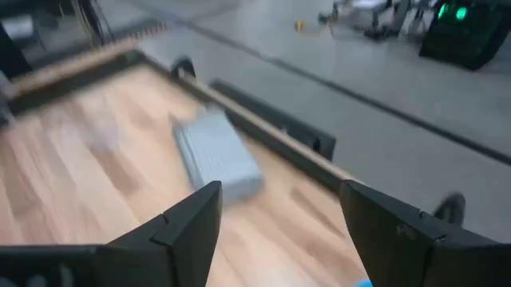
Query: left or right of the gripper, the grey-blue block?
Result: Left
Query: if the hand moves 47 cm straight ahead, does it still fall short of the grey-blue block
(yes/no)
Result: No
